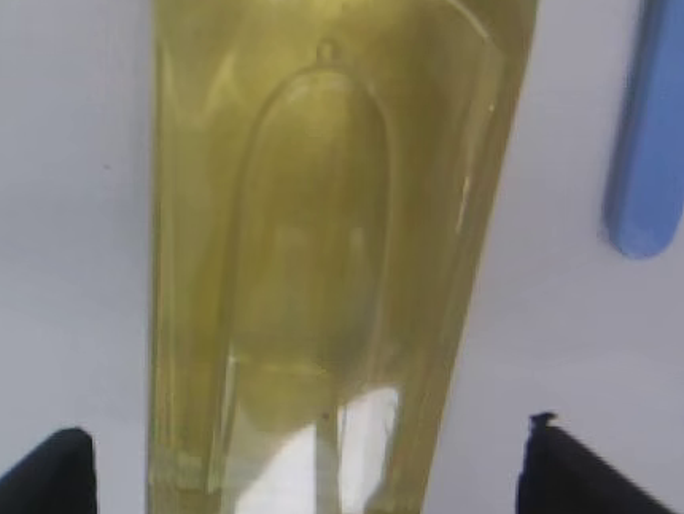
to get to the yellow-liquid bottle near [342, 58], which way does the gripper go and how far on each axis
Right: 0.2 inches, up: 2.4 inches, forward: 0.7 inches
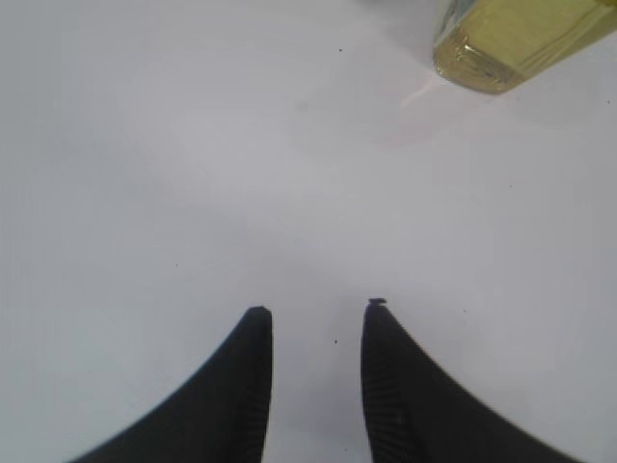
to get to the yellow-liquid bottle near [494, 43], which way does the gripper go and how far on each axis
Right: 3.8 inches, up: 2.6 inches, forward: 6.9 inches
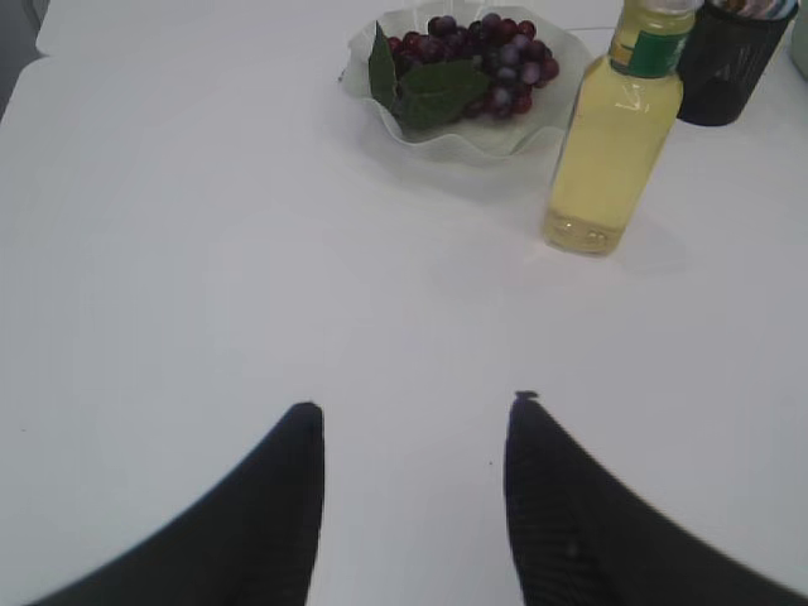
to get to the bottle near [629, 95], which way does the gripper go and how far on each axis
Right: 5.0 inches, up: 1.7 inches, forward: 11.0 inches
